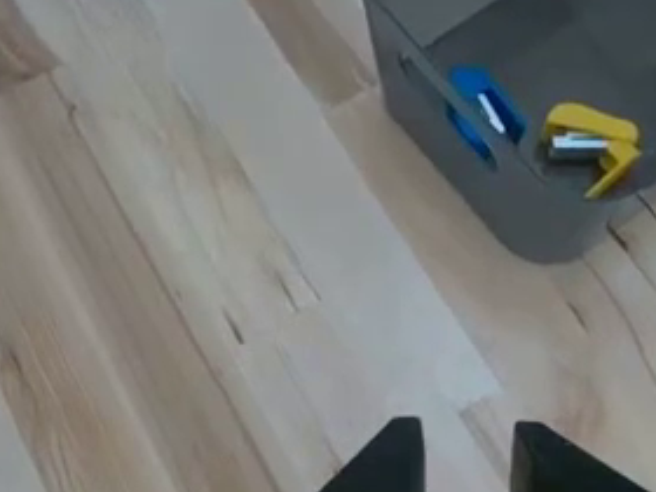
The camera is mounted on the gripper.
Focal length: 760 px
Relative to the camera, the spot at pixel (514, 26) sits at a depth of 368 mm.
In the real scene, the spot at pixel (514, 26) and the grey bin seen at (631, 57) are separated by 57 mm, point to point.
From where the picture was taken, the grey bin seen at (631, 57) is about 357 mm away.
From the lens, the spot at pixel (371, 92) is about 361 mm away.
The spot at pixel (425, 207) is at a depth of 336 mm.
The spot at pixel (458, 331) and the spot at pixel (425, 207) sit about 58 mm from each other.
The distance of the spot at pixel (73, 36) from the spot at pixel (289, 139) is about 118 mm.
The estimated depth of the spot at pixel (289, 139) from the camera is 354 mm.
